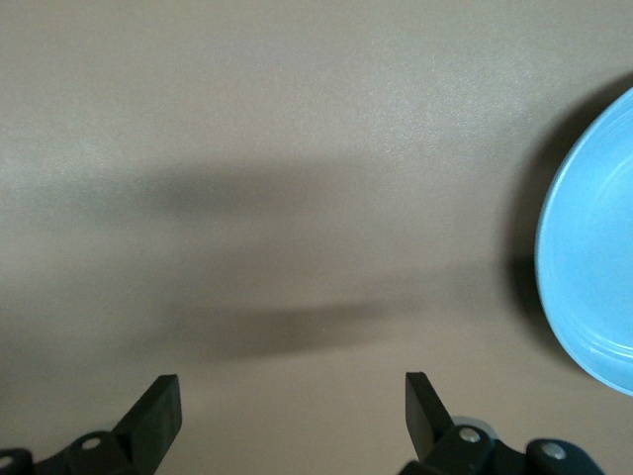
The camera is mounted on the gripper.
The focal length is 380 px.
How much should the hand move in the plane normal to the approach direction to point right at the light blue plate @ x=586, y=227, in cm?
right: 16.6 centimetres, then up: 6.0 centimetres

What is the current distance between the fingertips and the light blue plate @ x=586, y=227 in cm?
18.7 centimetres

